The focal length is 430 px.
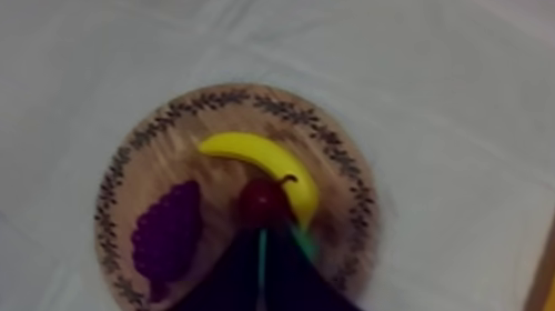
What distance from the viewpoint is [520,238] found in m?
0.398

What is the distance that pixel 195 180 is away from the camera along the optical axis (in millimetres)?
456

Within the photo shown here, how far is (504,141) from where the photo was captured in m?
0.431

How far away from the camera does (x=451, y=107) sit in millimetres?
447

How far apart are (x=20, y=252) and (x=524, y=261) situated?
0.574 m

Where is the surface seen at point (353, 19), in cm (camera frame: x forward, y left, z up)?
(48.7, -9.0, 16.0)

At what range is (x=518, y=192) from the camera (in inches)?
16.27

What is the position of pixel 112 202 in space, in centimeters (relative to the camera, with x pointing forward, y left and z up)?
(46.3, 18.7, -5.5)

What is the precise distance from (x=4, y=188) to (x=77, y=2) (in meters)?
0.278

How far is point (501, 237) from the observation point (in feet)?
1.315

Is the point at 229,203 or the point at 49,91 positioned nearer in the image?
the point at 229,203

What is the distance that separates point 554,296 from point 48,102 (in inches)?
25.40

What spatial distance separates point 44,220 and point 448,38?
1.747 feet

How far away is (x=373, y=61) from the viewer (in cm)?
47.0

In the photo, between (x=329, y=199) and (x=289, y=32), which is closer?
(x=329, y=199)

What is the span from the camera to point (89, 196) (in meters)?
0.469

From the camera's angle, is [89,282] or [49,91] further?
[49,91]

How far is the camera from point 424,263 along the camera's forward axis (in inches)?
15.81

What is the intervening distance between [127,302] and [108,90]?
0.254m

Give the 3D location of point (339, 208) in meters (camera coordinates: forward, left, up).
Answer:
(0.413, -0.059, -0.051)

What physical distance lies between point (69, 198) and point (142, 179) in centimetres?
10.2
